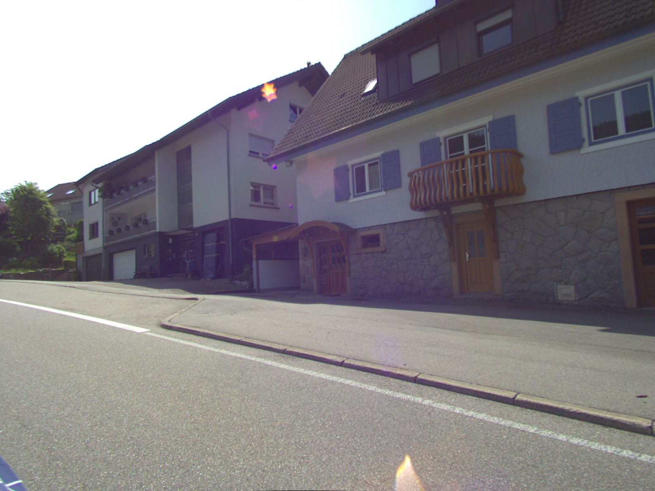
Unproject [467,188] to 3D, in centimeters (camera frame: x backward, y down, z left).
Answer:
(-1192, -160, -399)

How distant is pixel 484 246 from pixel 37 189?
48853 millimetres

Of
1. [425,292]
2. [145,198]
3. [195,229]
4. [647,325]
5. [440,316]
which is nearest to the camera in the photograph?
[647,325]

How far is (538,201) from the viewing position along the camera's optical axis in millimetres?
10585

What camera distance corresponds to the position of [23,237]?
1685 inches

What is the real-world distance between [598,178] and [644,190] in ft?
2.93

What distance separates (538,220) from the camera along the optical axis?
10.6 m

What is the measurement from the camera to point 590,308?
9.62m

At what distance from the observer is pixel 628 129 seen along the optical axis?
9571mm

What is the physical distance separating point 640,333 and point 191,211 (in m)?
22.3

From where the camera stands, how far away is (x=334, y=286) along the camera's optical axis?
15378mm

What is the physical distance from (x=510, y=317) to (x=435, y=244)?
3859 mm

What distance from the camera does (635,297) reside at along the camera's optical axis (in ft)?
30.4

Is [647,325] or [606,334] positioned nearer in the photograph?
[606,334]

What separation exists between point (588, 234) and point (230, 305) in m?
9.04

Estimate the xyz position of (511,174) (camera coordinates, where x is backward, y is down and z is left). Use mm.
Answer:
(-10441, -1730, -4581)

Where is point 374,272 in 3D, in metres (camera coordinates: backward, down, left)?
(-13.92, 0.90, -1.59)

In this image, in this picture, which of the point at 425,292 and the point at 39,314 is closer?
the point at 39,314

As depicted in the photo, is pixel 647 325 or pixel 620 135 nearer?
pixel 647 325

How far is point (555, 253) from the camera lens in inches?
406

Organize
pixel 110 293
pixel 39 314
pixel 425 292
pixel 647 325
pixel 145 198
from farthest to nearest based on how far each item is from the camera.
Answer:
pixel 145 198 > pixel 110 293 > pixel 425 292 > pixel 39 314 > pixel 647 325

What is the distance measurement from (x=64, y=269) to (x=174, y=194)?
22.5 meters

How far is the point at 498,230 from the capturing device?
11204 mm
